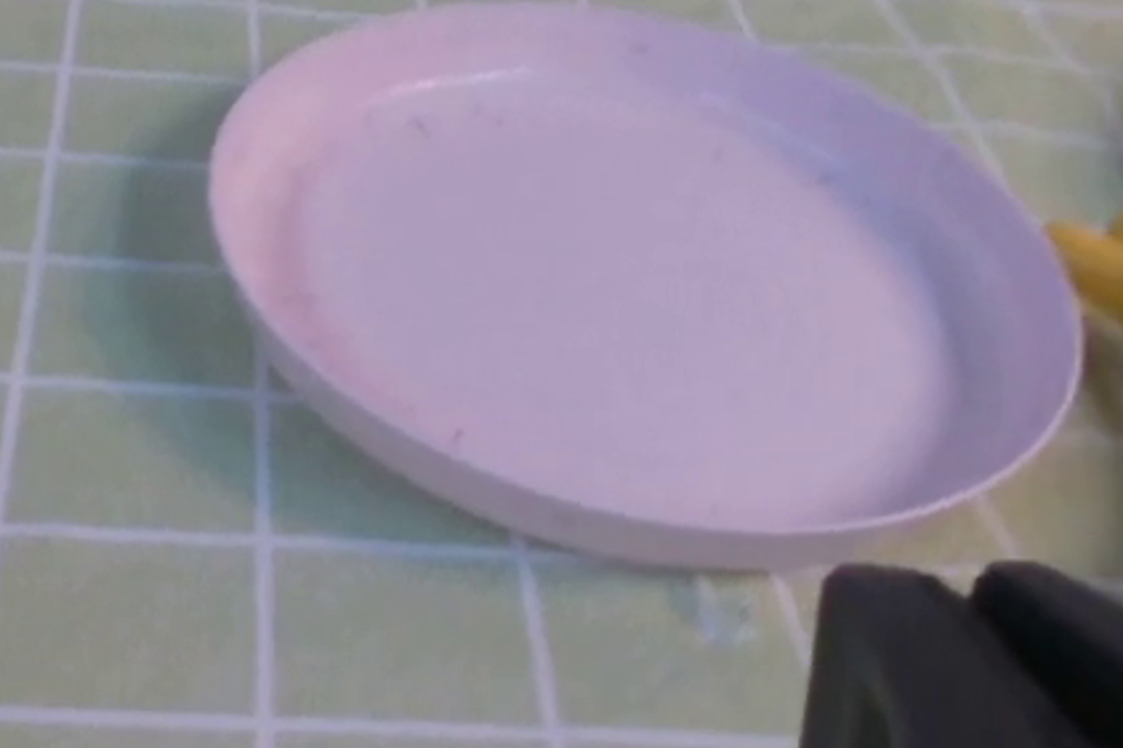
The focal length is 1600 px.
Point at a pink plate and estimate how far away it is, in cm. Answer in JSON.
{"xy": [344, 166], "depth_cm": 38.1}
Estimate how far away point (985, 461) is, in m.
0.311
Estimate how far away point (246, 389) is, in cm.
31.9
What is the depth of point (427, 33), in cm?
40.0
